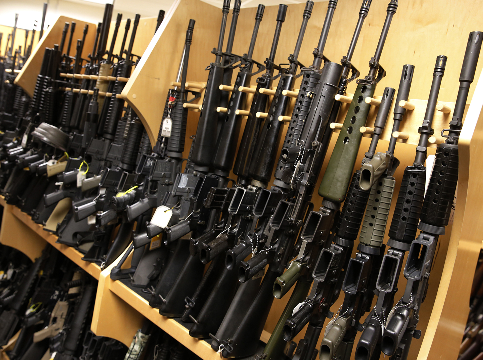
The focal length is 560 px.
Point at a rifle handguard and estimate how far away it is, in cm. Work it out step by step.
Pixel: (441, 187)
Edges: (434, 225), (450, 144)
Apparent span = √((450 − 434)² + (225 − 144)²) = 83 px
Actual span ≈ 16.9 cm
Depth = focal length × actual span / apparent span = 560 × 16.9 / 83 = 114.0 cm
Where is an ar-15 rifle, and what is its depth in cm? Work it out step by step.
Pixel: (239, 171)
Edges: (189, 319), (285, 6)
Apparent span = √((285 − 189)² + (319 − 6)²) = 327 px
Actual span ≈ 92.7 cm
Depth = focal length × actual span / apparent span = 560 × 92.7 / 327 = 158.8 cm
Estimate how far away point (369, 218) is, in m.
1.259
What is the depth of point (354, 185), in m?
1.308
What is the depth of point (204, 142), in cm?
169.9
